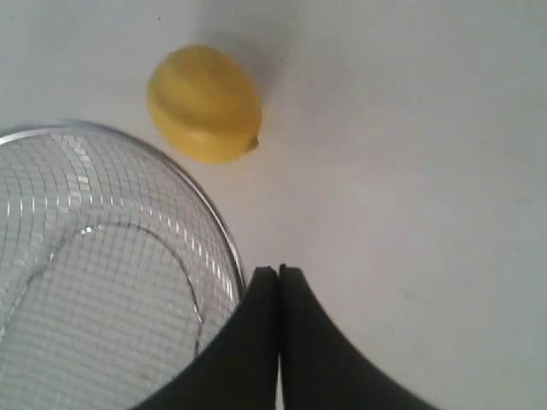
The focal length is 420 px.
Estimate the lemon's real width, not how big it looks in the image. Roughly is fine. Say it as you would aloud.
Answer: six centimetres
Estimate depth: the lemon. Roughly is fine. Say it as you would aloud.
Answer: twenty-one centimetres
